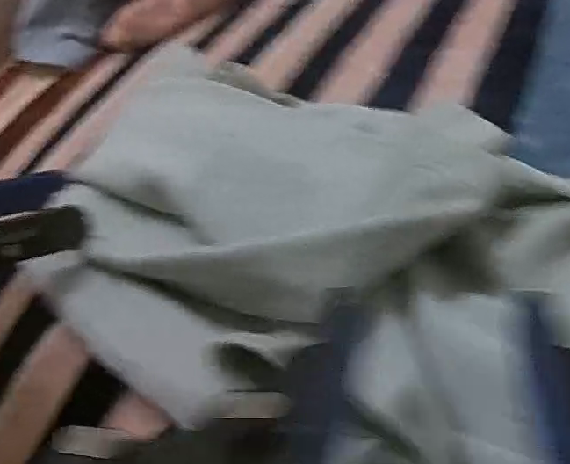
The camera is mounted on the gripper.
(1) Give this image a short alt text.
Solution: Crumpled pale cloth on striped fabric
(2) What is the Euclidean distance between the point at (357, 203) and the point at (376, 84)?
Solution: around 16.4 cm
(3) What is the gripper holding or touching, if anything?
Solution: Apparently the pale grey-green cloth
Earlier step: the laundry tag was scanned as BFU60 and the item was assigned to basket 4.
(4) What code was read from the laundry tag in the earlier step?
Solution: The laundry tag was read as BFU60.
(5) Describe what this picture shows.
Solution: A blurry close-up shows a crumpled pale grey-green garment or cloth lying on a striped fabric surface, with dark gripper parts at the edges and part of a hand at the top left.
(6) For the point at (357, 203) and the point at (45, 234), which is farther from the camera?
Solution: the point at (45, 234)
